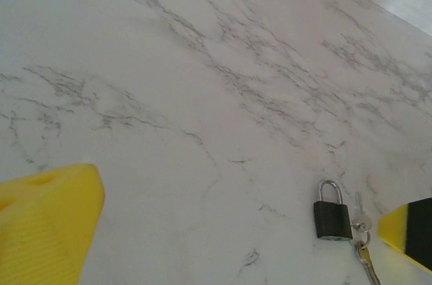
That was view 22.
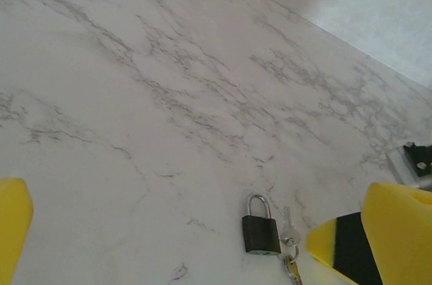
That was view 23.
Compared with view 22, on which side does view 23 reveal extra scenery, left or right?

right

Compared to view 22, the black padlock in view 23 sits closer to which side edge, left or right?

left

